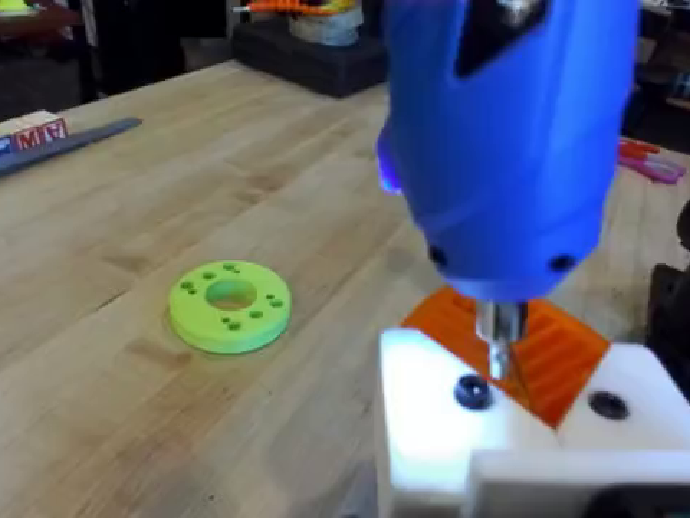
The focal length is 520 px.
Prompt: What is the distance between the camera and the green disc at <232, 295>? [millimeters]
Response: The depth is 409 mm.

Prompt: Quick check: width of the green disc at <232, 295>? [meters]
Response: Around 0.086 m across.

